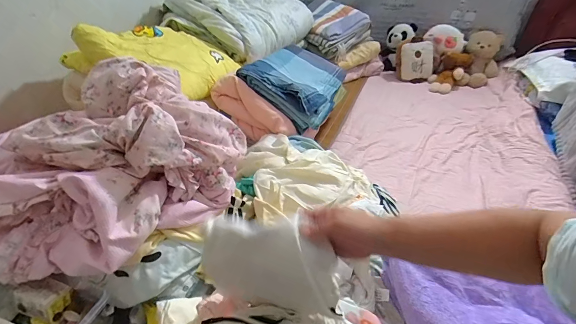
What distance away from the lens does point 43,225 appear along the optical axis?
21.96 inches

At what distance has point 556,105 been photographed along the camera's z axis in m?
1.179

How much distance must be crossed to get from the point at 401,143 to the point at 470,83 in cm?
70.2

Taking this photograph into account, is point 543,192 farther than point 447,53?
No

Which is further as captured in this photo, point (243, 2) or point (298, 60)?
point (243, 2)

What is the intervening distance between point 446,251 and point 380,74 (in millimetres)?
1383

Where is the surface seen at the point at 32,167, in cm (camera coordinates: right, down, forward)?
(-52.4, 1.2, 65.9)

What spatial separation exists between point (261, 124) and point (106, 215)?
52.4 centimetres

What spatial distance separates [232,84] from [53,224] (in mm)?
576

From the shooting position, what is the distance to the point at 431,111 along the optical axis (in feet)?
4.376

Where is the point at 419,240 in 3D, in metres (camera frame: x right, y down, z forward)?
(0.166, 0.100, 0.407)

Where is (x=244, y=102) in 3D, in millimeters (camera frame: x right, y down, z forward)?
(-129, -176, 952)

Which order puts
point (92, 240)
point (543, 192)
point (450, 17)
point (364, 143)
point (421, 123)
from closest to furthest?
1. point (92, 240)
2. point (543, 192)
3. point (364, 143)
4. point (421, 123)
5. point (450, 17)

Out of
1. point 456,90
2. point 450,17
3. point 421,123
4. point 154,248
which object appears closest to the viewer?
point 154,248

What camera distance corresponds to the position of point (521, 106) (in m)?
1.282

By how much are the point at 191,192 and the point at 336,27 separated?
3.750 ft

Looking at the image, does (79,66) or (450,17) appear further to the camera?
(450,17)

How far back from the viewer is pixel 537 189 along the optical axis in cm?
89.2

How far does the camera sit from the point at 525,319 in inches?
19.97

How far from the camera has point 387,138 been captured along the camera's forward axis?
117.1 centimetres

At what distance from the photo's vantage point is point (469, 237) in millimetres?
389

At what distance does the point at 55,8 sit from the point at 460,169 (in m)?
1.342

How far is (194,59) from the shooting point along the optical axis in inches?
38.40
